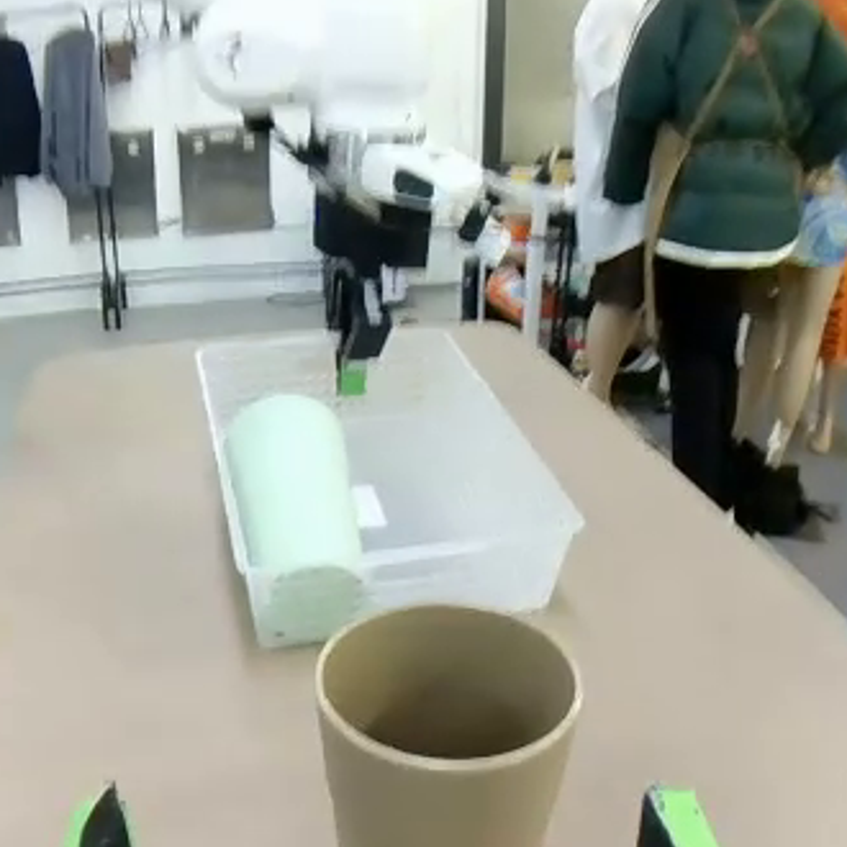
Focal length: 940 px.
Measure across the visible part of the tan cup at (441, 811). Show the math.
Physical span ≈ 7.0 cm
Opposite edges: (334, 811), (550, 811)
Span in pixels = 550 - 334 = 216 px
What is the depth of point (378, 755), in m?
0.266
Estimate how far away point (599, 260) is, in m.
2.362
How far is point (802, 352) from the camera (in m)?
2.148
